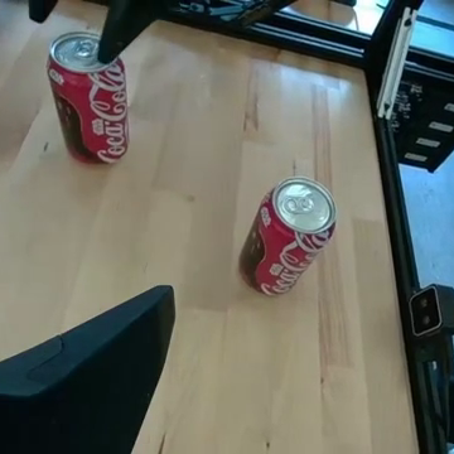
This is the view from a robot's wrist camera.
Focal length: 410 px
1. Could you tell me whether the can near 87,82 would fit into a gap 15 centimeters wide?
yes
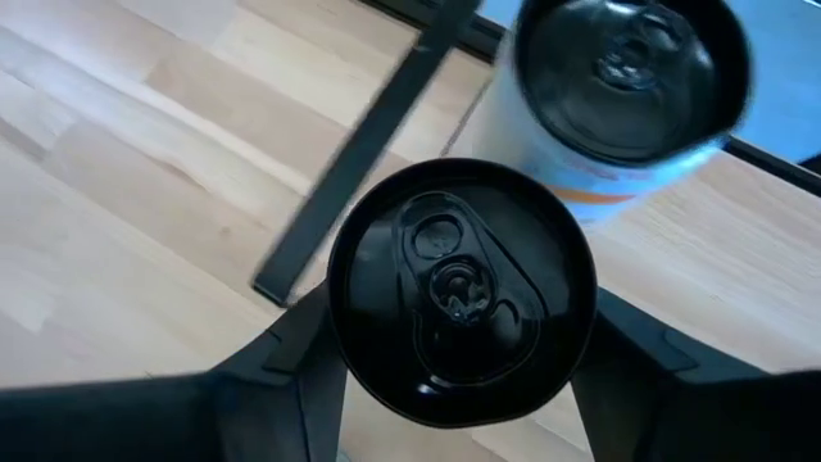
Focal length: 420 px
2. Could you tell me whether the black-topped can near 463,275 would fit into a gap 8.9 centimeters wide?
yes
